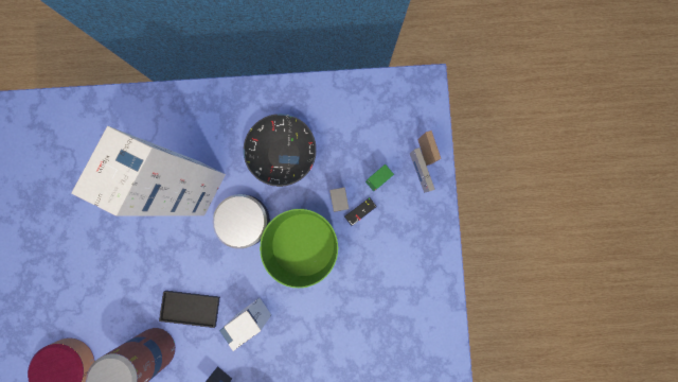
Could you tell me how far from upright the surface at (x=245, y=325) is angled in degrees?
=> 90 degrees
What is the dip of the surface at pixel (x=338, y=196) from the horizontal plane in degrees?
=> 0 degrees
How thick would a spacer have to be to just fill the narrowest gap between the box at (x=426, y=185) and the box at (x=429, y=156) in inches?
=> 0.4 inches
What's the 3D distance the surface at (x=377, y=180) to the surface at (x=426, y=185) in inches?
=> 3.2 inches
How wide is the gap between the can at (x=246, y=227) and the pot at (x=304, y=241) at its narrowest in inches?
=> 0.3 inches
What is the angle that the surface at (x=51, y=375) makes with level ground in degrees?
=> 0 degrees
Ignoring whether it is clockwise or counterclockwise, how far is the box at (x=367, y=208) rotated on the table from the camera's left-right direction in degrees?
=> 37 degrees
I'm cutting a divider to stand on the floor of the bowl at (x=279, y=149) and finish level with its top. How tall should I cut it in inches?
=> 1.6 inches
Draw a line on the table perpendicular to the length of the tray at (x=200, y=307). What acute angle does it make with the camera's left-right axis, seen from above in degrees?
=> 82 degrees
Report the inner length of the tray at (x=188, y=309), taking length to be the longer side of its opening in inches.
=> 3.3 inches
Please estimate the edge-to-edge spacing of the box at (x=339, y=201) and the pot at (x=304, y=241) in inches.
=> 0.6 inches
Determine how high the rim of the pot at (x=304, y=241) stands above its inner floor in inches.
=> 2.5 inches
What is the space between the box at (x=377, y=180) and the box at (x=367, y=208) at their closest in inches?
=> 0.4 inches
